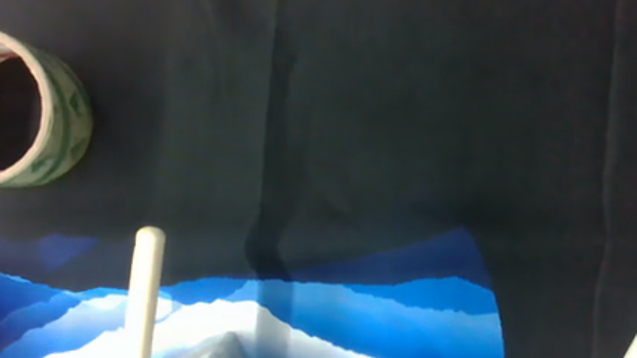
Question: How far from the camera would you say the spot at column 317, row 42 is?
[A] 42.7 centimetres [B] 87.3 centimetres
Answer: [A]

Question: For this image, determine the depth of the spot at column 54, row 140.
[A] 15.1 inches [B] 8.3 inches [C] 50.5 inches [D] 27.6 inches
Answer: [A]

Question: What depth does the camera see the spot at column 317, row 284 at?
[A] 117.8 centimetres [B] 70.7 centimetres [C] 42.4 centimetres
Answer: [C]

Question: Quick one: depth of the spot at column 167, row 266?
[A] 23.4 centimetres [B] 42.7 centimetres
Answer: [B]

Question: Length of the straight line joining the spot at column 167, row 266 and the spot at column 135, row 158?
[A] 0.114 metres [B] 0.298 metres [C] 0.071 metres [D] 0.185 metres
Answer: [C]

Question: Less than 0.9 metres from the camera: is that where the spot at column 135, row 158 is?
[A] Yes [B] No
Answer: [A]

